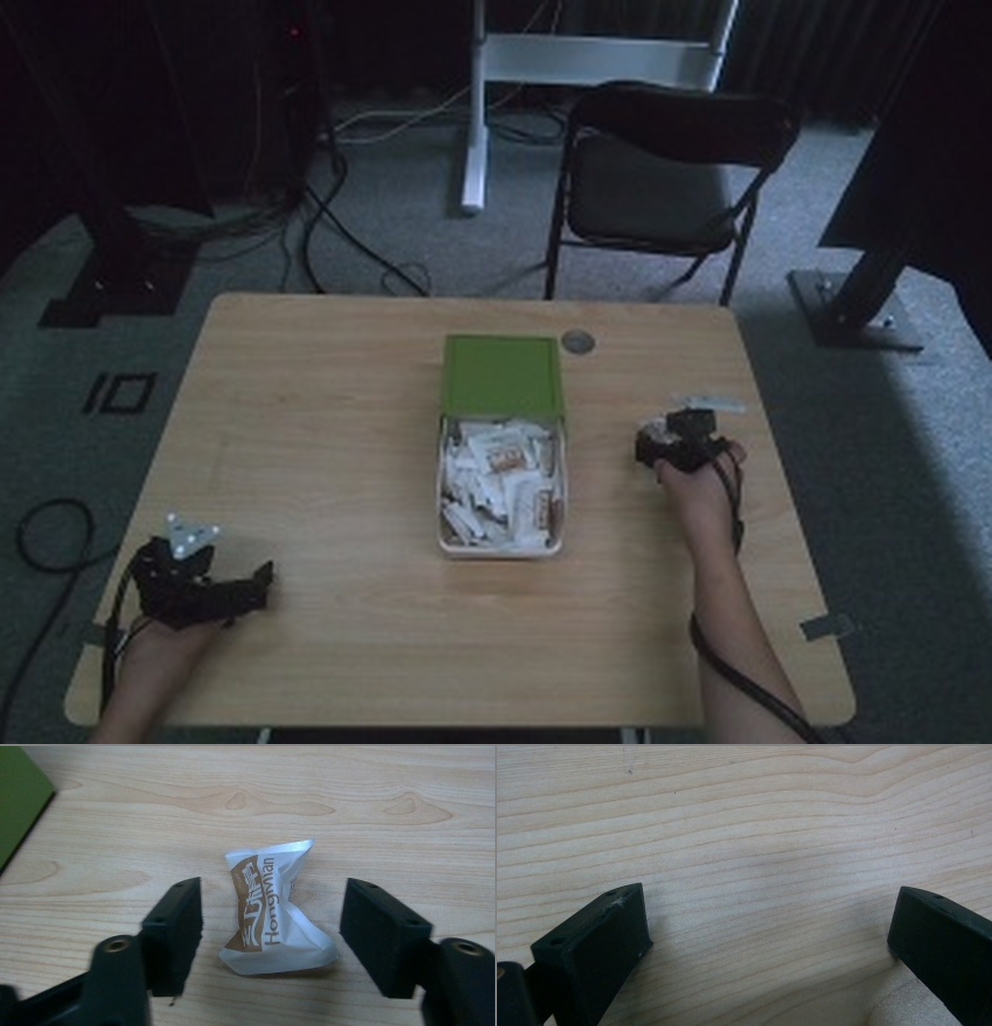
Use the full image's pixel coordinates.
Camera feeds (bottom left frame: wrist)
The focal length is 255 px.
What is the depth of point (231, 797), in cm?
15.6
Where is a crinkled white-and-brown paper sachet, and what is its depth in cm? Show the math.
Position in the image: (272, 913)
Edge pixels: (262, 849), (280, 971)
Size in pixels = sqrt((280 - 262)**2 + (971 - 849)**2) = 123 px
Real size ~ 5.2 cm
Distance from the camera = focal length * real size / size in pixels = 255 * 5.2 / 123 = 10.8 cm
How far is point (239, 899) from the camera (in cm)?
11.7
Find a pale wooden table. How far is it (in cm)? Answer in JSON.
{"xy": [361, 799], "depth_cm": 15.3}
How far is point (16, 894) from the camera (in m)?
0.129
